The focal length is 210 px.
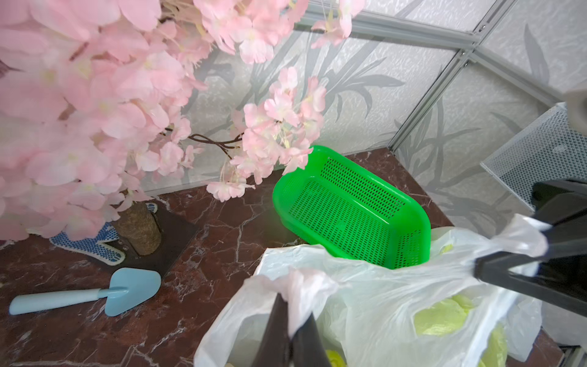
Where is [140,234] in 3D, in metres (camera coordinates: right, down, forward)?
(-0.266, 0.086, 0.361)

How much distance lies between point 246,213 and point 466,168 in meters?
0.73

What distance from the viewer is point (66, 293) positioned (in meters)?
0.34

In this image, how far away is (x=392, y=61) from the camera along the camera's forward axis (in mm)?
561

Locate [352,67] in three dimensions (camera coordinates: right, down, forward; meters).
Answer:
(0.151, -0.272, 0.521)

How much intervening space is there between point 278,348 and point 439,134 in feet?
2.94

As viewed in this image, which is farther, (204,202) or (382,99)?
(382,99)

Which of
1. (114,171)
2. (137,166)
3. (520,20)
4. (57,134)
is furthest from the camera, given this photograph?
(520,20)

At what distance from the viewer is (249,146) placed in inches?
8.62

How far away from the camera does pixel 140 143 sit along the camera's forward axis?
0.17 metres

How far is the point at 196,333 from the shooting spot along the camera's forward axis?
1.212ft

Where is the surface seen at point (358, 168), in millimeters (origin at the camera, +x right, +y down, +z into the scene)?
(186, -38, 583)

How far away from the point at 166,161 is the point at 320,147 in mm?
429

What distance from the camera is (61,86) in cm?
9.9

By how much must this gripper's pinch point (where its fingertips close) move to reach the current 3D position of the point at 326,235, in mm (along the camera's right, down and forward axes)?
(89, 80, 448)

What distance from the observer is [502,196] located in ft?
2.05

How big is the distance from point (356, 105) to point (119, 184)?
2.014ft

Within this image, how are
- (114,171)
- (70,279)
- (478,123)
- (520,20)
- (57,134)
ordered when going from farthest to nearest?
(478,123)
(520,20)
(70,279)
(114,171)
(57,134)

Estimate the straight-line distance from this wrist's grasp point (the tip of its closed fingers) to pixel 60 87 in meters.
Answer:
0.14

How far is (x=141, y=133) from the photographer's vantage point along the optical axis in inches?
6.24

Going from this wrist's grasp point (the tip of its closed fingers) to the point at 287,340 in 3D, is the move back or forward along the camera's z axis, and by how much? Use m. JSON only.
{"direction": "back", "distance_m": 0.029}

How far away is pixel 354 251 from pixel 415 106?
1.889 ft

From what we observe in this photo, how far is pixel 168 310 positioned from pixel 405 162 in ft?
3.02

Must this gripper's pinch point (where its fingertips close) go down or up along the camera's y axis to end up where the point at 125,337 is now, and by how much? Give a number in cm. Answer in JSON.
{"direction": "down", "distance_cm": 19.3}

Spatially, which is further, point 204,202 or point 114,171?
point 204,202

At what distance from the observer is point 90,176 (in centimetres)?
14.4
